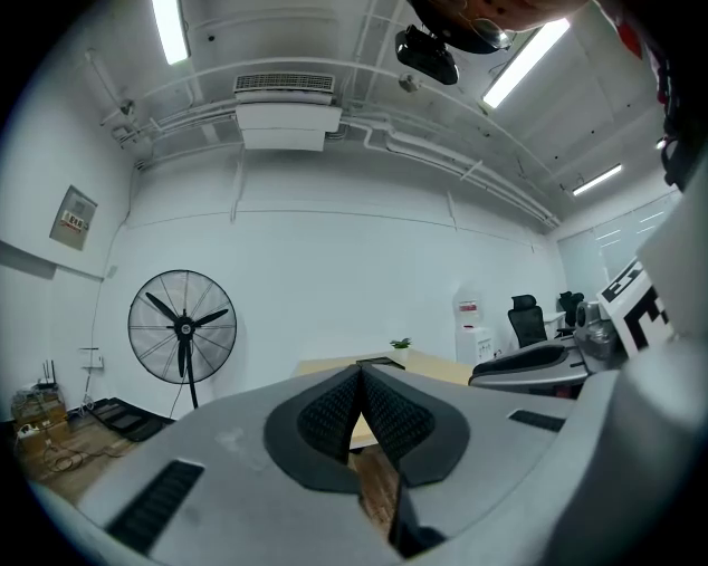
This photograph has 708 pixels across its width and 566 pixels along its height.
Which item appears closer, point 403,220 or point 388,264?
point 388,264

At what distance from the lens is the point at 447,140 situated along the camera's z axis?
1688 mm

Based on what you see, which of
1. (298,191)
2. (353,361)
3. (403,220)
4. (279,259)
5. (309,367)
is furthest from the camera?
(403,220)

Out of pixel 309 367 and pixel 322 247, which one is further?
pixel 322 247

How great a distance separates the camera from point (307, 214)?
1484mm

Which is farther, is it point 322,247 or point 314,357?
point 322,247

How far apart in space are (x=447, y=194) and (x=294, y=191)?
201.4 cm

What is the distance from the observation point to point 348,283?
56.81 inches

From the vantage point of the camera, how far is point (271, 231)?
137.0 centimetres

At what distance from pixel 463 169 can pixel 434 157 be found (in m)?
0.471

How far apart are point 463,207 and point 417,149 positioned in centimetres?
118.0

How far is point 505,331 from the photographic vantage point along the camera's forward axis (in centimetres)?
183.5

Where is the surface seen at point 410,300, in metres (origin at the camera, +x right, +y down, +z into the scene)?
(0.537, 0.171, 1.551)

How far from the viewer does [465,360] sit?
55.82 inches

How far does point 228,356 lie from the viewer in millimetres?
982

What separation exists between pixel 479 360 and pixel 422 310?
0.742m

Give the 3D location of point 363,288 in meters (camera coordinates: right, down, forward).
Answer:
(0.083, 0.049, 1.464)

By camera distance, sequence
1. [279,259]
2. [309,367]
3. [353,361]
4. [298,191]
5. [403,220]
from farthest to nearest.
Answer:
[403,220]
[298,191]
[279,259]
[353,361]
[309,367]

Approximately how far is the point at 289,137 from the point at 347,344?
198.9 cm

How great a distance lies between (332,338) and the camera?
4.310ft

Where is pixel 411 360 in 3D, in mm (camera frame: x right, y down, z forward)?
(395, 532, 1066)

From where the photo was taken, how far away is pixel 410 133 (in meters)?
1.761

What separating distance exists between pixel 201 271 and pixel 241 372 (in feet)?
2.948
